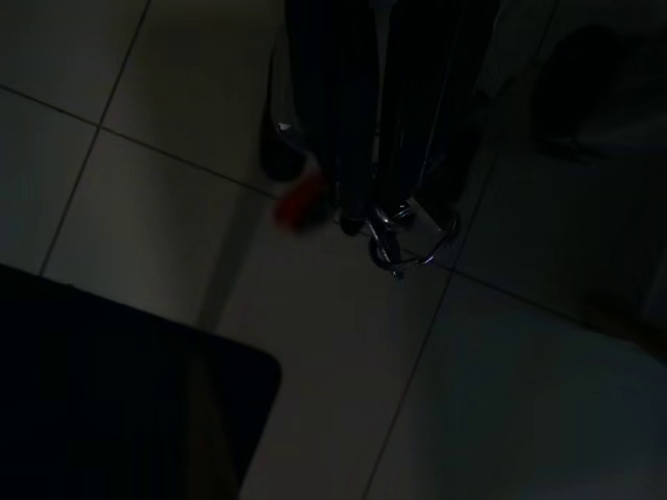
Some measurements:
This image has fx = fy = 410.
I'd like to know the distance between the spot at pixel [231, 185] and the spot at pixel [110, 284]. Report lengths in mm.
Around 243 mm.
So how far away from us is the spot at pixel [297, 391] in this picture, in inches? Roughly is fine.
Around 27 in.
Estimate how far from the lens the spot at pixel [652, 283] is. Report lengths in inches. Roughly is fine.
Around 26 in.
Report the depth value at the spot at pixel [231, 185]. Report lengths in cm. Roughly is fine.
Around 65 cm.
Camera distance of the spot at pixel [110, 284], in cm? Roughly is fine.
Around 64 cm.
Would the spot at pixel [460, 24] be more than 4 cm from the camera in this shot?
Yes.
